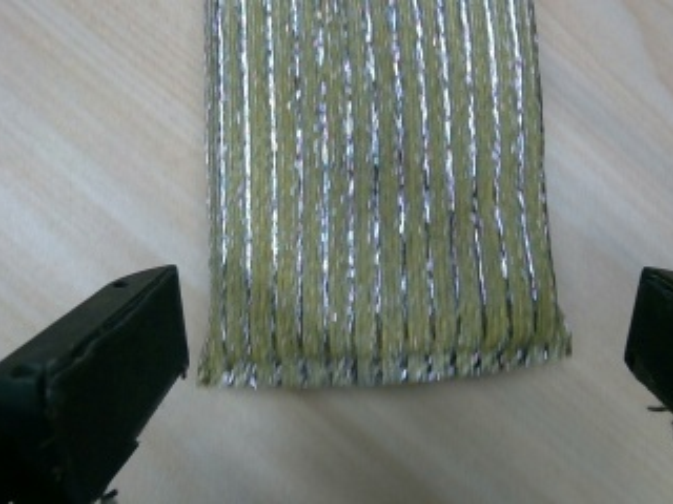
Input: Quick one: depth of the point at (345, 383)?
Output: 116 mm.
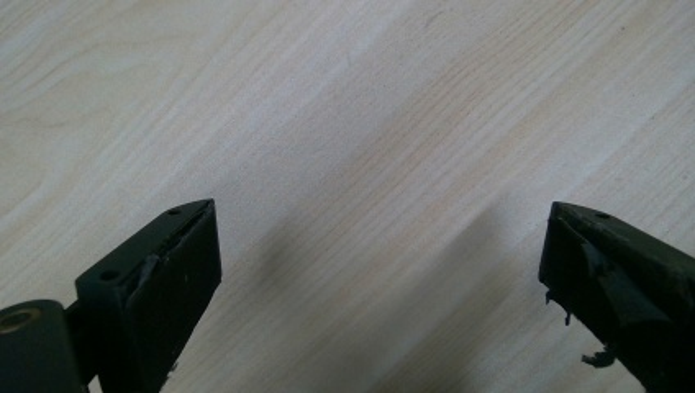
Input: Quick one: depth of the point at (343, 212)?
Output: 116 mm.
